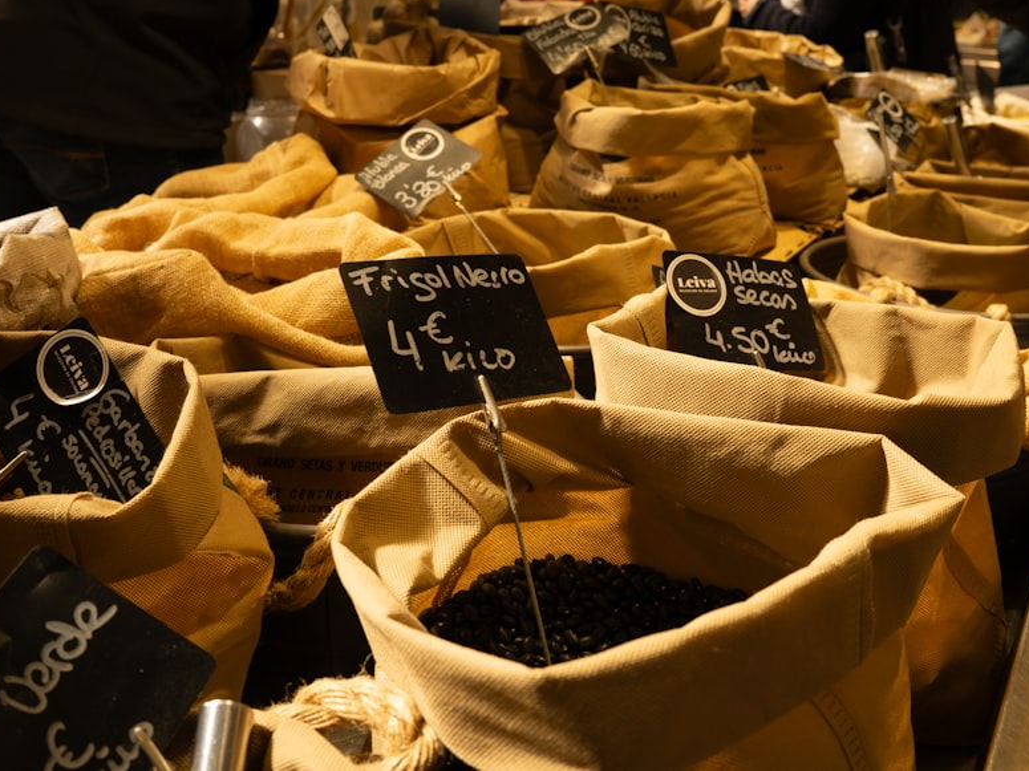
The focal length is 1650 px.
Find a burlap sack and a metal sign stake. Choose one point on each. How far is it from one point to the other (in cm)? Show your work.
Burlap sack: at (900, 404), depth ~ 109.6 cm
Metal sign stake: at (511, 504), depth ~ 105.4 cm
Offset across the image ~ 26.6 cm
Depth offset = 109.6 - 105.4 = 4.2 cm
Distance = sqrt(offset across the image**2 + depth offset**2) = sqrt(26.6**2 + 4.2**2) = 26.9 cm
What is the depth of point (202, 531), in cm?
106.1
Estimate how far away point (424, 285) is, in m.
1.256
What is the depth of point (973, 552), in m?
1.188
